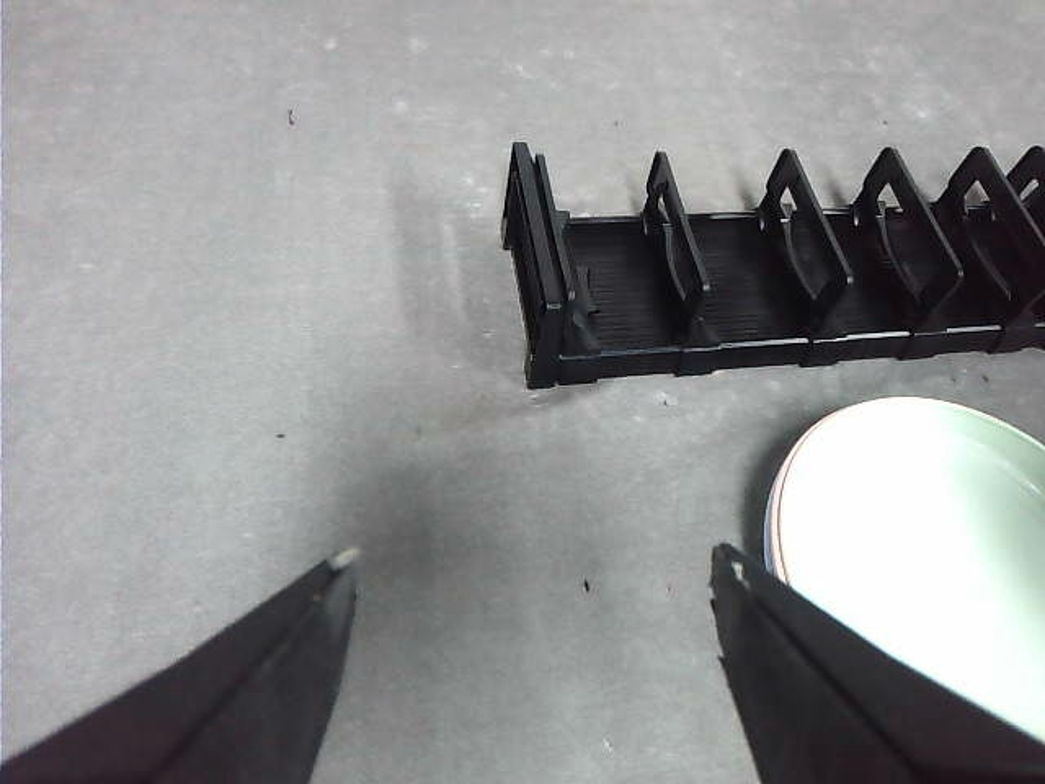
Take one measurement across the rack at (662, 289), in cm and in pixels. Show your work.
Actual size ≈ 12.2 cm
Edge pixels: (773, 170), (773, 365)
Size in pixels = 365 - 170 = 195 px
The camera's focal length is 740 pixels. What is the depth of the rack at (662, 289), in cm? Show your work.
Distance = focal length · actual size / size in pixels = 740 · 12.2 / 195 = 46.3 cm
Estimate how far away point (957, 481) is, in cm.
42.4
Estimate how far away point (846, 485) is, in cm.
41.7
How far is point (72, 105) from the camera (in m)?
0.498
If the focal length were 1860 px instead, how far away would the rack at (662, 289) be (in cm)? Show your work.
Distance = focal length · actual size / size in pixels = 1860 · 12.2 / 195 = 116.4 cm
